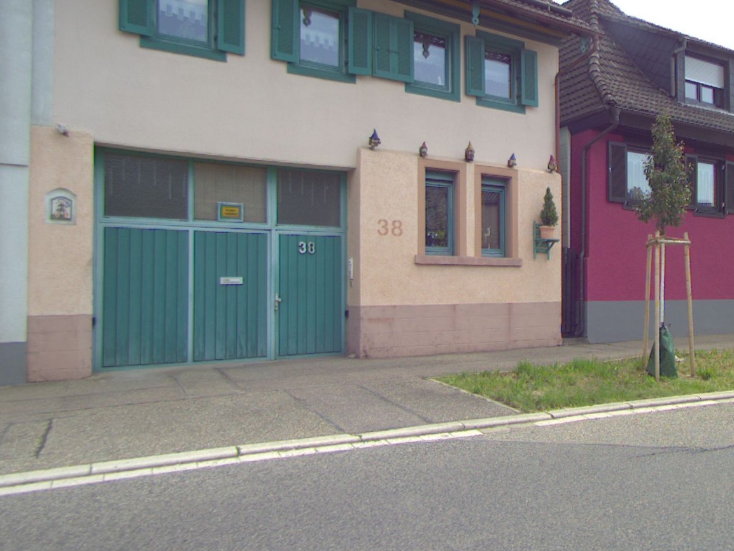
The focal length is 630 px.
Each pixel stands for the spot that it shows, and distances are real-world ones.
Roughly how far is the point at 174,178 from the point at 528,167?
6.08 meters

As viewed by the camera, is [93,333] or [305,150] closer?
[93,333]

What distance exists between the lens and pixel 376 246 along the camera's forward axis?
403 inches

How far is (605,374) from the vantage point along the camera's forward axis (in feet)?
25.9

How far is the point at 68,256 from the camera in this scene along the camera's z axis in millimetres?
8621

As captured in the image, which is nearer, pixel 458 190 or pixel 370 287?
pixel 370 287

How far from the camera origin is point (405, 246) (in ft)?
34.2

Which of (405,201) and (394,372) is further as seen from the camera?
(405,201)

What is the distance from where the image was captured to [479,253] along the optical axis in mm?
10951

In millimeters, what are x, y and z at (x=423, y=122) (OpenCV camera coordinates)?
(992, -2538, 10772)

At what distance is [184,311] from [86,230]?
1664 millimetres

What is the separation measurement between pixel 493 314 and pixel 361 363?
3147 mm

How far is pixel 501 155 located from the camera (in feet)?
37.6

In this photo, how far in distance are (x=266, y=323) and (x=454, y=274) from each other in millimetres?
3213

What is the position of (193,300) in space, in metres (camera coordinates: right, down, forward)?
(-2.45, 0.35, 9.60)

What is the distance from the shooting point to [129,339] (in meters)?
9.28

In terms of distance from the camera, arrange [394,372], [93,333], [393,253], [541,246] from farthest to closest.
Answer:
[541,246] → [393,253] → [93,333] → [394,372]

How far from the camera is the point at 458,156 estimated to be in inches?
430

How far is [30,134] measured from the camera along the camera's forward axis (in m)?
8.51

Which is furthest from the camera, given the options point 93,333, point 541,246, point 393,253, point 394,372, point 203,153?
point 541,246

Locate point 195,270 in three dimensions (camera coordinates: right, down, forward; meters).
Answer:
(-2.43, -0.08, 9.61)

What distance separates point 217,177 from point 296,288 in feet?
6.55

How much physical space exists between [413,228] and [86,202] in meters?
4.67
